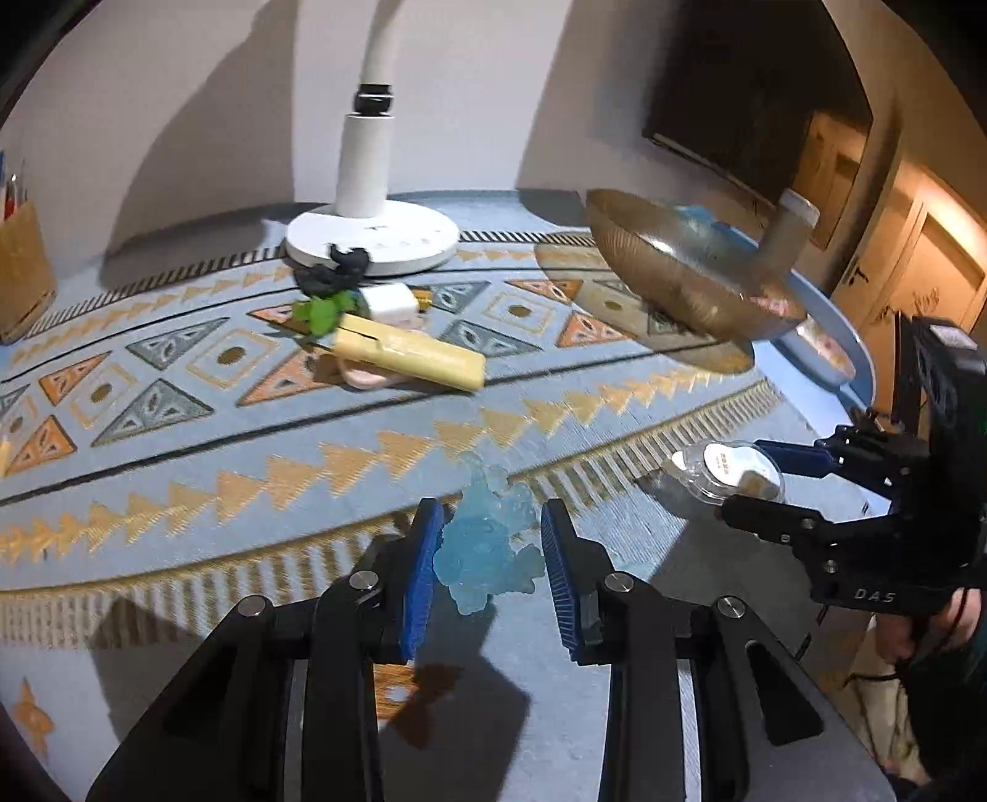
Suppose you trimmed away the left half of the picture. Would most of the golden bowl at (690, 285) remain?
yes

After spinning the image half a turn, is the golden bowl at (690, 285) on the left-hand side?
yes

